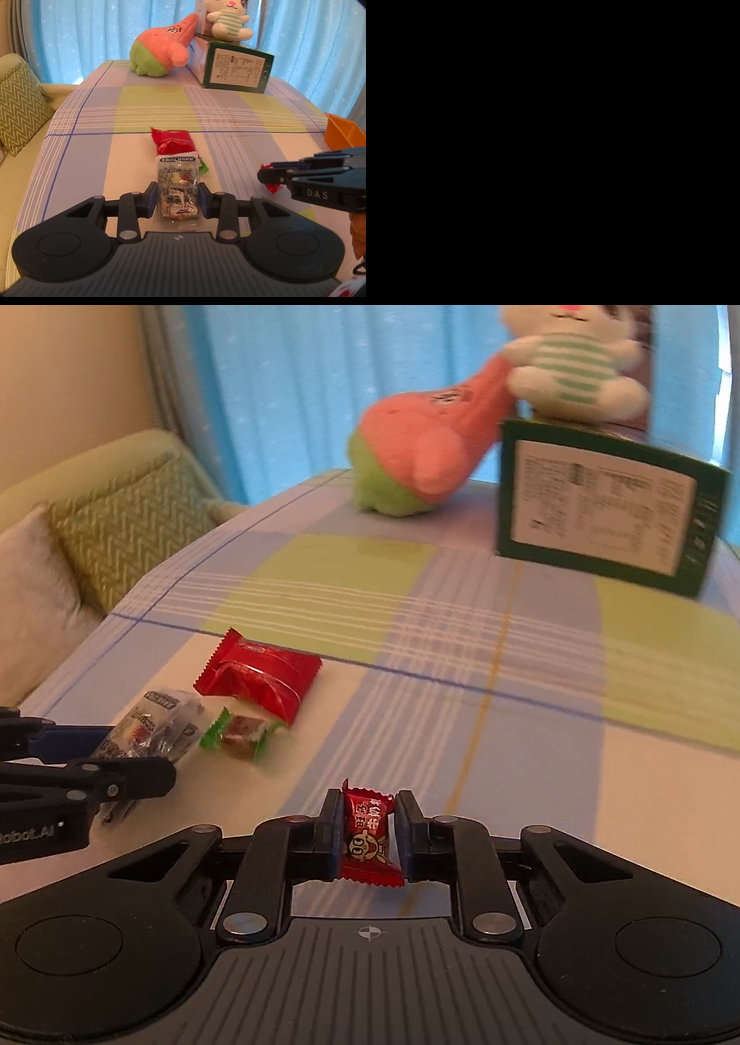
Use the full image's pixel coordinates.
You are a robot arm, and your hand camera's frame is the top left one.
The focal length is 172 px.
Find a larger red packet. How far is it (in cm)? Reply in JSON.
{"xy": [173, 141], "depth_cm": 22.6}
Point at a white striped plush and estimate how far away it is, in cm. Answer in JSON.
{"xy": [228, 21], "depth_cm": 33.3}
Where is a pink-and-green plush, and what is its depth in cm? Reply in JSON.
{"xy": [165, 52], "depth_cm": 38.9}
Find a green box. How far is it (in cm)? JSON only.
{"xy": [238, 68], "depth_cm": 39.7}
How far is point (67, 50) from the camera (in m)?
0.75
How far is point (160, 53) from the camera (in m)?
0.39
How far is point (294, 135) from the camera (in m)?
0.32
